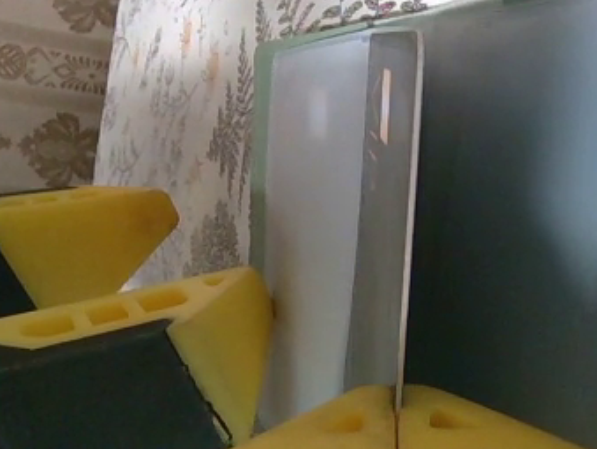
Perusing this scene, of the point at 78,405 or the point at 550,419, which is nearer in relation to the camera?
the point at 550,419

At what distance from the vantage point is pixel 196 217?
0.281 m

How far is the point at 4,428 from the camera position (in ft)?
0.436

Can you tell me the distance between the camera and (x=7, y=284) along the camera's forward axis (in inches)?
9.62

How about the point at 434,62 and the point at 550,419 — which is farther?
the point at 434,62

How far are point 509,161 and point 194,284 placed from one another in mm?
91

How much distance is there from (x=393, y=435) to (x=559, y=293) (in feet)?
0.100

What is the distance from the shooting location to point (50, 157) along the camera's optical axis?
64.6 centimetres

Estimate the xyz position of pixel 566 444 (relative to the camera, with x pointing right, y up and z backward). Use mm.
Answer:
(29, -24, -73)

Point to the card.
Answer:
(395, 210)

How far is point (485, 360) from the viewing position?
104 mm

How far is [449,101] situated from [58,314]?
93mm

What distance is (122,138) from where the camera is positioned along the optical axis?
1.555ft

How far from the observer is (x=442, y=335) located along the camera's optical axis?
113mm

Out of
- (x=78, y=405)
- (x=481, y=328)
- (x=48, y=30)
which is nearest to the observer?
(x=481, y=328)

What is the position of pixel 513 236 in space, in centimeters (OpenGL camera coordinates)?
(3.1, -0.2, -9.8)

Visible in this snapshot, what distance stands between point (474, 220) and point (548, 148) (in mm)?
19

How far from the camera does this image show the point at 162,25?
1.269 feet
